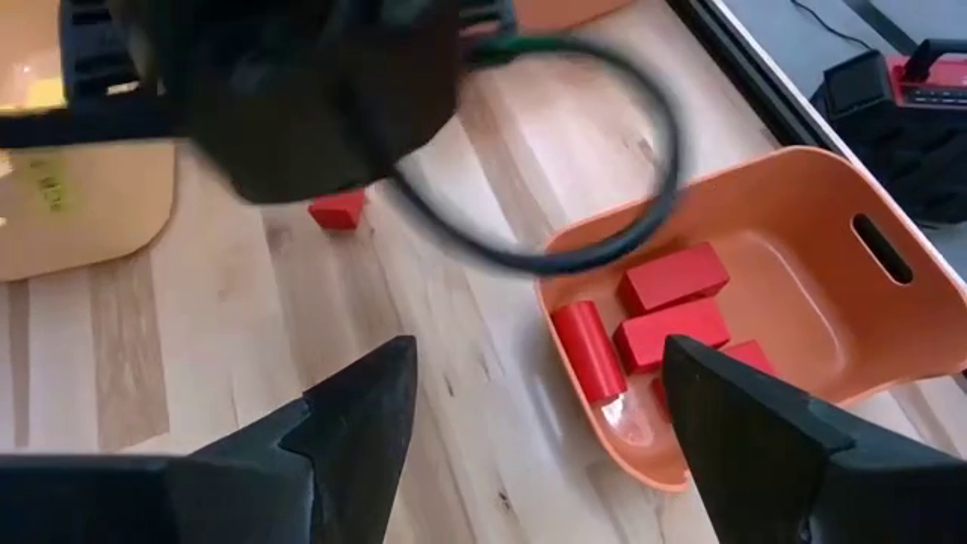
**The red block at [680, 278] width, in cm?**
I'd estimate 3.0 centimetres.

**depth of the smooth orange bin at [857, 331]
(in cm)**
About 30.4 centimetres from the camera.

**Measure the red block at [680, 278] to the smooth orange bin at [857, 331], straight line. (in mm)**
Around 115 millimetres.

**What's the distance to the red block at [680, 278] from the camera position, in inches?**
The red block at [680, 278] sits about 12.2 inches away.

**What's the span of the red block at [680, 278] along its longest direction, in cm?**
Somewhere around 6.6 centimetres.

